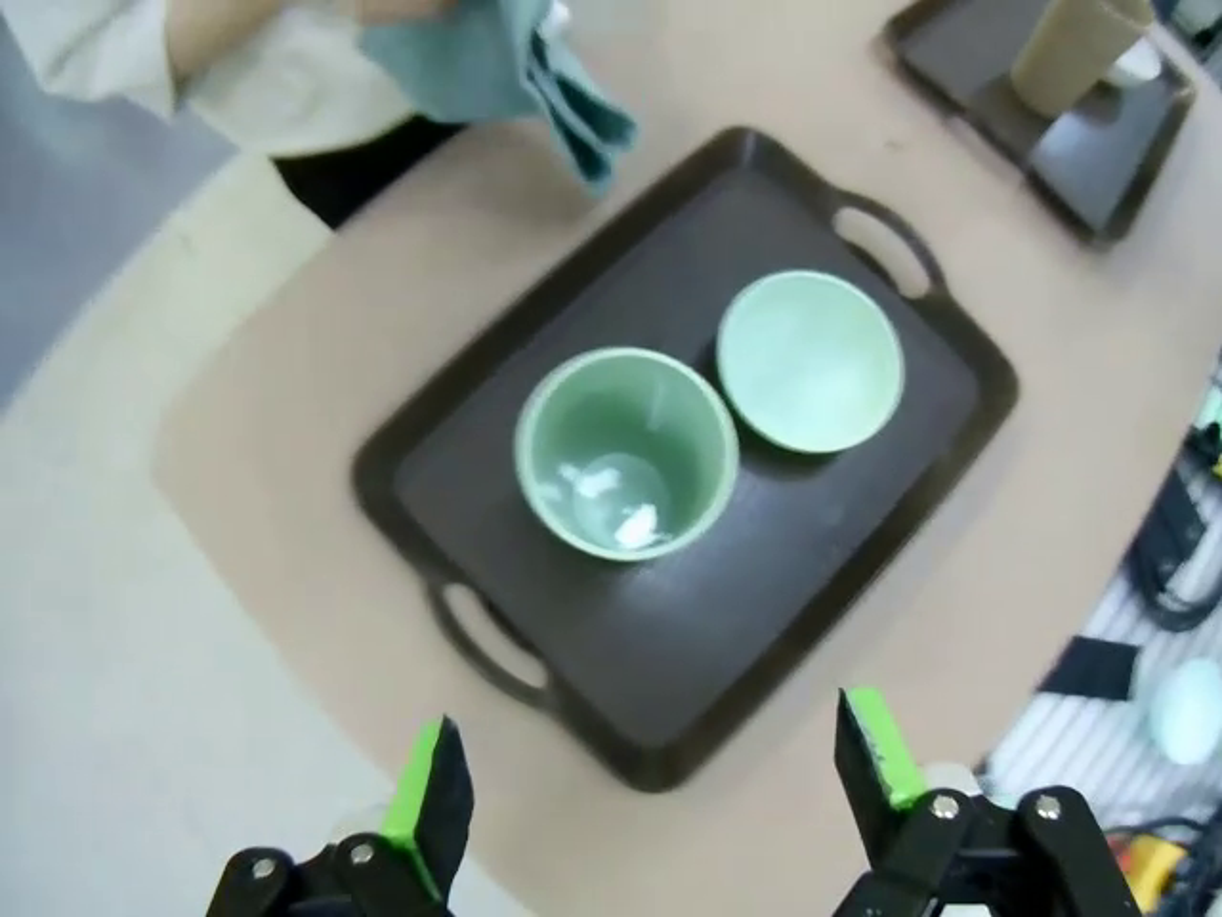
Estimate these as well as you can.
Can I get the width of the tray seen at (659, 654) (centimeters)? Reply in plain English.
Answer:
The estimated width of the tray seen at (659, 654) is 28.6 cm.
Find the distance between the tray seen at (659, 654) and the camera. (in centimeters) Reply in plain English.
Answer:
From the viewpoint of this photo, the tray seen at (659, 654) is 42.4 cm away.
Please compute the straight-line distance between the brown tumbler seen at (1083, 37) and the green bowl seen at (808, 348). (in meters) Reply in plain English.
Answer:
Taking depth into account, the brown tumbler seen at (1083, 37) and the green bowl seen at (808, 348) are 0.392 m apart.
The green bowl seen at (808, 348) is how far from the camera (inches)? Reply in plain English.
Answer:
The depth of the green bowl seen at (808, 348) is 16.3 in.
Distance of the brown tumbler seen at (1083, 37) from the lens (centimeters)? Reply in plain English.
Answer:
From the lens, the brown tumbler seen at (1083, 37) is about 39.5 cm away.
